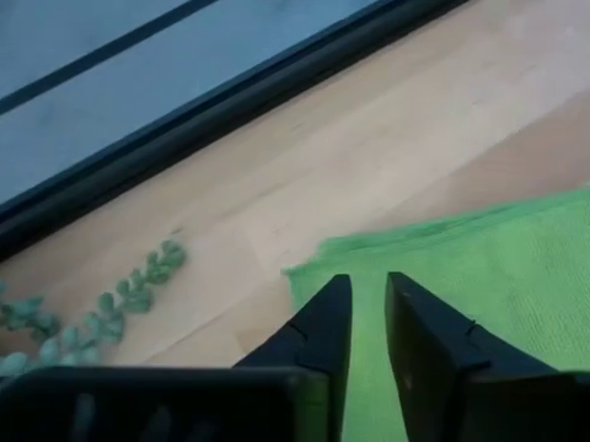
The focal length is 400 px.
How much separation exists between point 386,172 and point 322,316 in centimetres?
16.8

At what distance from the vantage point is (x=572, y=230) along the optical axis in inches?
7.91

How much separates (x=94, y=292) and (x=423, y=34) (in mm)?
265

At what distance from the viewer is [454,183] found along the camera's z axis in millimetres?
223

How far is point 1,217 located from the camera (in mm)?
242

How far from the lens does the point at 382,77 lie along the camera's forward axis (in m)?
0.26

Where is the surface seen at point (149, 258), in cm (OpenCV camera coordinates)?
(-8.0, 2.1, 22.8)

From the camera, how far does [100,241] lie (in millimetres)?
244

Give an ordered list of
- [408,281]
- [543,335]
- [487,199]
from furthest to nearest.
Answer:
[487,199], [543,335], [408,281]

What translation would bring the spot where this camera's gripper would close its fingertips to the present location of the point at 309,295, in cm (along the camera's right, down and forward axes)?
(-1.3, 1.9, 10.3)

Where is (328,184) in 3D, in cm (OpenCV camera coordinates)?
(2.0, -2.1, 23.5)

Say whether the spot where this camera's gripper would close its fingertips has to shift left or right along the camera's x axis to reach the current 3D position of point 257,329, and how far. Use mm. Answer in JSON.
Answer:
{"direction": "left", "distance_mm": 40}

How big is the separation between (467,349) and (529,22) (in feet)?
0.94

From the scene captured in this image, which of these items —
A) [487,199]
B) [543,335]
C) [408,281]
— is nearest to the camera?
[408,281]

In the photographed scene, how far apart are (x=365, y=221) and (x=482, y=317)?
0.259 ft

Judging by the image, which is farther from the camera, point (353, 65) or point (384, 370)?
point (353, 65)

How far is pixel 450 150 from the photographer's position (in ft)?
0.76

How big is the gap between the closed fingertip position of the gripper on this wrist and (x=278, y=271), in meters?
0.12

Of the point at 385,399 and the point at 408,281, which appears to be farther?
the point at 385,399

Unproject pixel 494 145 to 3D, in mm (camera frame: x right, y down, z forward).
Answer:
(120, -45, 228)

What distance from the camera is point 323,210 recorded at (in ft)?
0.75

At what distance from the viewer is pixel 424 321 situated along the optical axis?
7.4 centimetres

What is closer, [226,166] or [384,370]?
[384,370]

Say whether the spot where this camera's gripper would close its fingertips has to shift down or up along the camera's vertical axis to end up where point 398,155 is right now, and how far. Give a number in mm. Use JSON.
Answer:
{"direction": "up", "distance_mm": 60}

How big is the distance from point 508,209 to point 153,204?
20.7 centimetres

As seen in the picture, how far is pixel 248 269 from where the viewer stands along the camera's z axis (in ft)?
0.73

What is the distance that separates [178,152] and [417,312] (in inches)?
8.22
